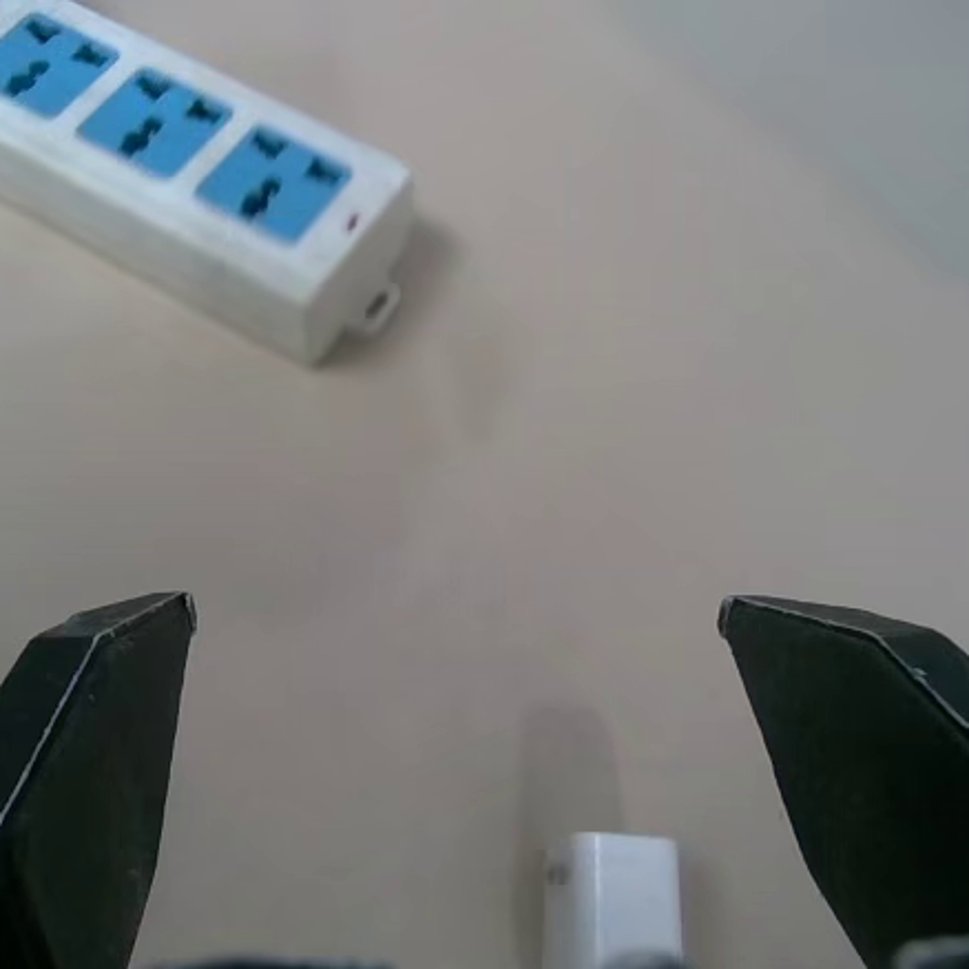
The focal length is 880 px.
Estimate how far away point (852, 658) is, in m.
0.077
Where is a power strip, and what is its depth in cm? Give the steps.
Position in the image: (220, 193)
Edges: (76, 235), (174, 51)
Apparent size = √((174 − 76)² + (235 − 51)²) = 208 px
Real size ≈ 6.1 cm
Depth = focal length × real size / apparent size = 880 × 6.1 / 208 = 25.8 cm
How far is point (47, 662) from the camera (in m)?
0.072
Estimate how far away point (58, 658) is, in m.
0.073
